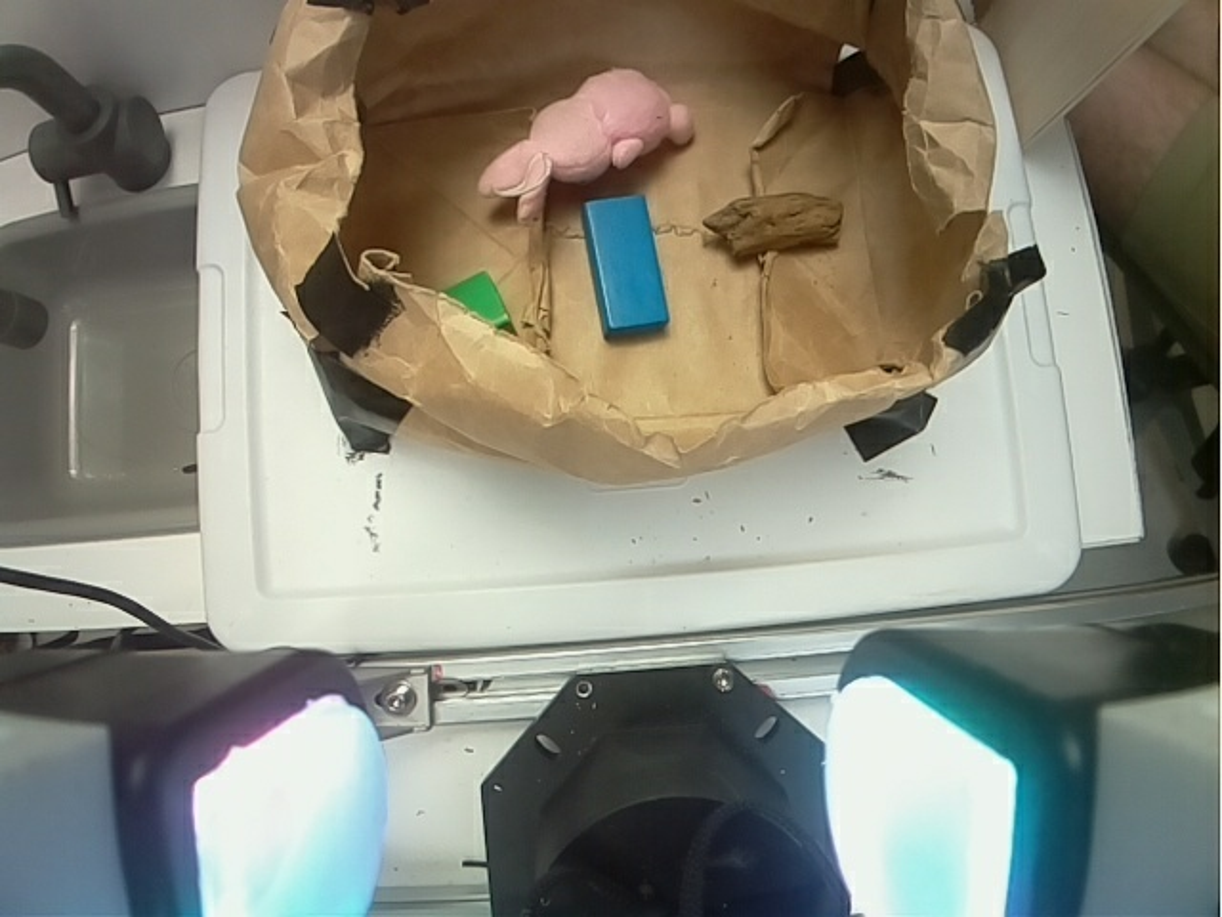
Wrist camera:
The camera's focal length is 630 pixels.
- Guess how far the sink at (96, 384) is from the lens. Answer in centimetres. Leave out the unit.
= 34.5
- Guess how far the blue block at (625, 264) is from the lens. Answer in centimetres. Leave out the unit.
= 28.6
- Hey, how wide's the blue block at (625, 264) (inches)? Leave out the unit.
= 1.2
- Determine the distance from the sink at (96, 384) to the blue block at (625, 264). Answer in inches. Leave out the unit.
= 12.1
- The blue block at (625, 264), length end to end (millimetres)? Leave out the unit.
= 64
